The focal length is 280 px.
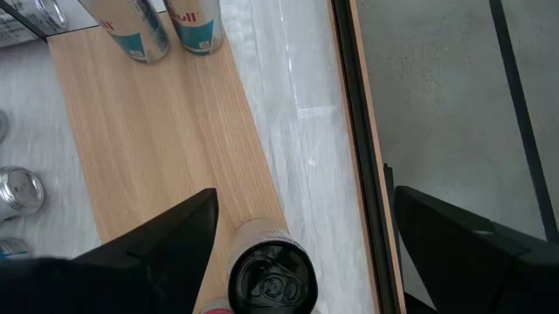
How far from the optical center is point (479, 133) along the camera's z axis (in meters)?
1.356

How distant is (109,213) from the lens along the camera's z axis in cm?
30.4

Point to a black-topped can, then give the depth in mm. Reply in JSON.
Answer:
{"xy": [271, 283], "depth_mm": 163}

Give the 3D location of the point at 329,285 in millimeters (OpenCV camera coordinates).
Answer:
(68, 166, 365)

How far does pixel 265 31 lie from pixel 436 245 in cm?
38.1

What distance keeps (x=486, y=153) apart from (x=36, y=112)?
1.642 m

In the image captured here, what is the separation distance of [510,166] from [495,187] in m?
0.135

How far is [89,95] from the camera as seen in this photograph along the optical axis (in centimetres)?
31.7

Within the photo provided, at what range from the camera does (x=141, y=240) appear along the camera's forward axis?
0.065 m

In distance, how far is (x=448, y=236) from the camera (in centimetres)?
7.7

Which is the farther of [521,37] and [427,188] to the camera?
[521,37]

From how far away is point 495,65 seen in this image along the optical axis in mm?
1406

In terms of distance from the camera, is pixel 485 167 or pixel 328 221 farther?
pixel 485 167

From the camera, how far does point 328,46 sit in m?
0.407

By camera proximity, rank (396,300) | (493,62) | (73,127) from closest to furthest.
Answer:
(73,127)
(396,300)
(493,62)

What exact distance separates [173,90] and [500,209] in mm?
1572

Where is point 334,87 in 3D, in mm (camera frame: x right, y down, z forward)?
(82, -98, 400)

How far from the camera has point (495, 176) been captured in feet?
4.399
